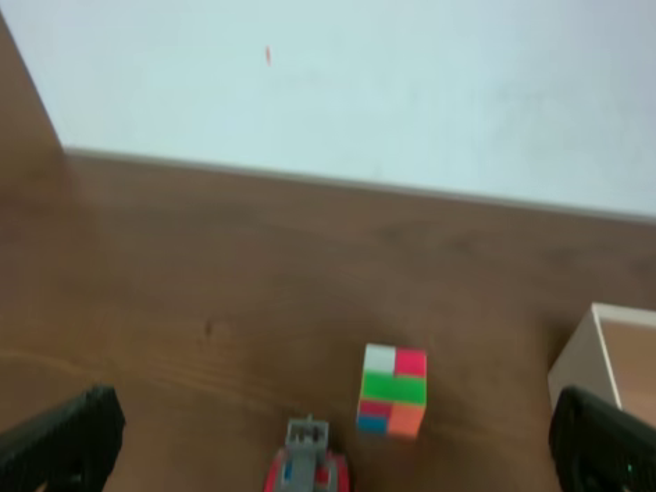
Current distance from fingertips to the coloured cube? 27.5 cm
